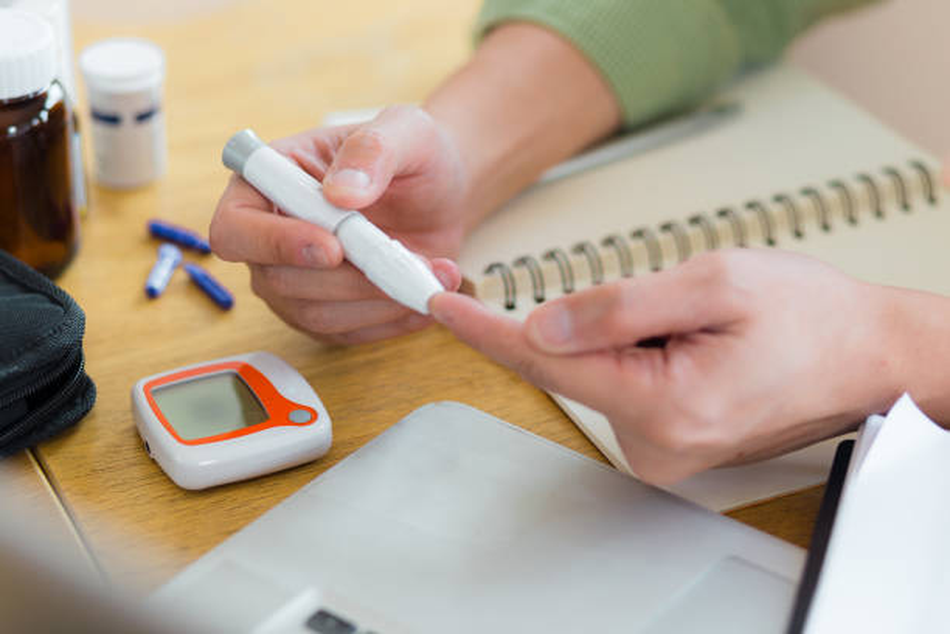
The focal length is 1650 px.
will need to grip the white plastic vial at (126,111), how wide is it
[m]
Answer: 0.032 m
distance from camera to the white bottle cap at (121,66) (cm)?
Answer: 73.3 cm
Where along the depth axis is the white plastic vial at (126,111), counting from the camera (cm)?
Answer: 74.1 cm
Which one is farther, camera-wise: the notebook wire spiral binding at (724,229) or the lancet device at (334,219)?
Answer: the notebook wire spiral binding
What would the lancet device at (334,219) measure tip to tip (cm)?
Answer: 9.6 cm
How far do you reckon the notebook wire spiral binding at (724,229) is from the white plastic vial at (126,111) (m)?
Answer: 0.275 m
